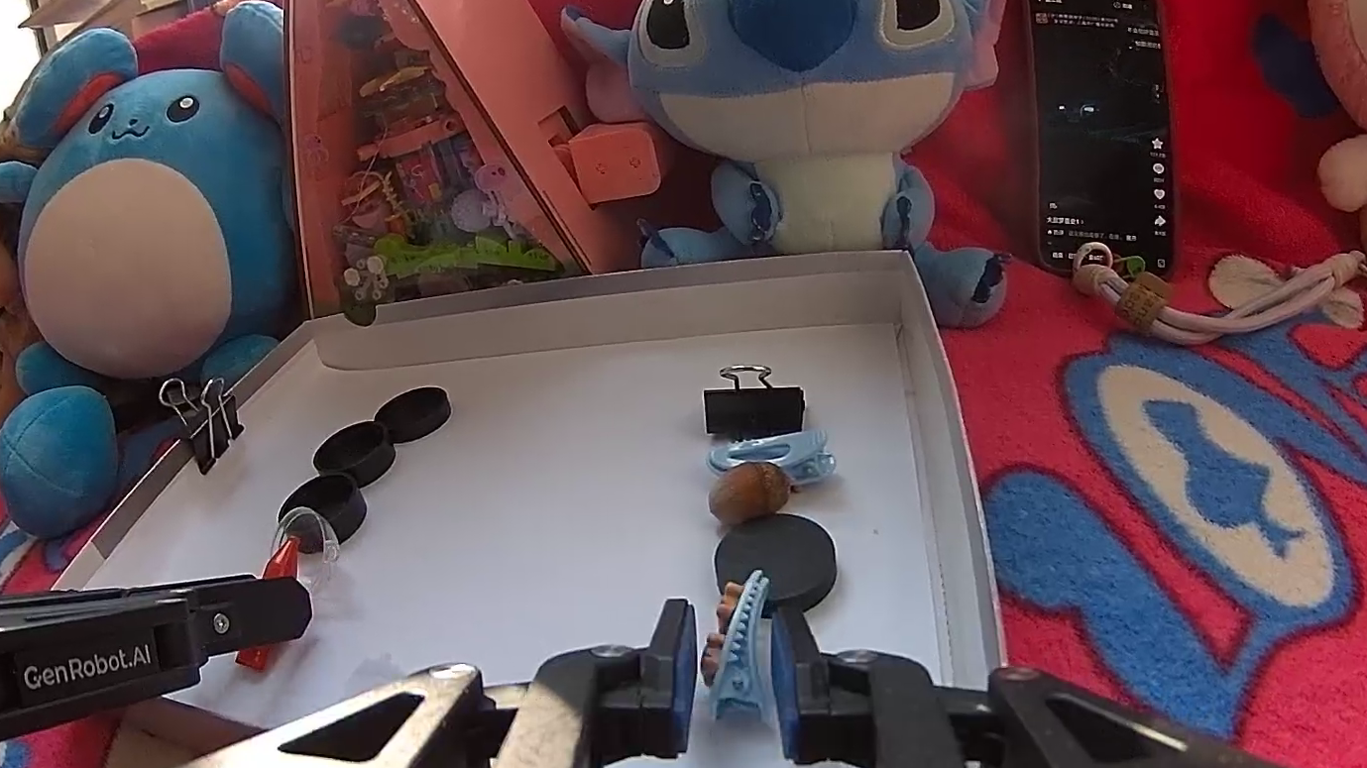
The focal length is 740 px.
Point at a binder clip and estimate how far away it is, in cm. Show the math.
Pixel: (759, 411)
Endpoints: (705, 402), (804, 402)
Apparent span = 804 - 705 = 99 px
True span ≈ 3.4 cm
Depth = focal length · true span / apparent span = 740 · 3.4 / 99 = 25.4 cm
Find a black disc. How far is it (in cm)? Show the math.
Pixel: (792, 550)
Endpoints: (715, 572), (835, 556)
Apparent span = √((835 - 715)² + (572 - 556)²) = 121 px
True span ≈ 3.3 cm
Depth = focal length · true span / apparent span = 740 · 3.3 / 121 = 20.2 cm
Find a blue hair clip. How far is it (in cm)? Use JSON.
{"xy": [803, 456], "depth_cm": 22.4}
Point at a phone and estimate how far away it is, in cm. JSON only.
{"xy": [1095, 40], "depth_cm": 31.2}
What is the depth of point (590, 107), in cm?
34.6
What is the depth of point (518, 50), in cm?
31.3
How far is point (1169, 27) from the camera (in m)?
0.30
